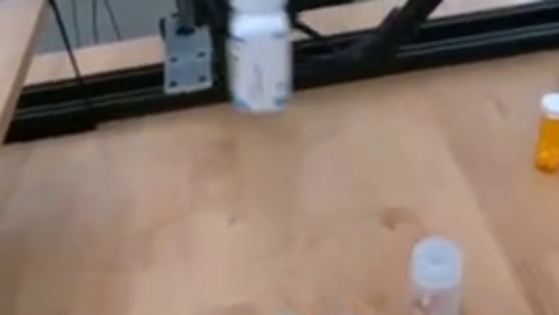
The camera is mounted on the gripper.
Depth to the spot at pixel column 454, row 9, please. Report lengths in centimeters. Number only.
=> 80.5
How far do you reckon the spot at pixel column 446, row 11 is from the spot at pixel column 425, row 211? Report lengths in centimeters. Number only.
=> 34.6
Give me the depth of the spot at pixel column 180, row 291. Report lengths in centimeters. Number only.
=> 50.0
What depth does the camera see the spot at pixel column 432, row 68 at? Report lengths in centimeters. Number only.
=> 71.7
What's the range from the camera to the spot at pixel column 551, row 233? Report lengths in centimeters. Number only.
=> 50.7
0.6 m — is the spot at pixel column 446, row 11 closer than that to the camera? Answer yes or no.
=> No.
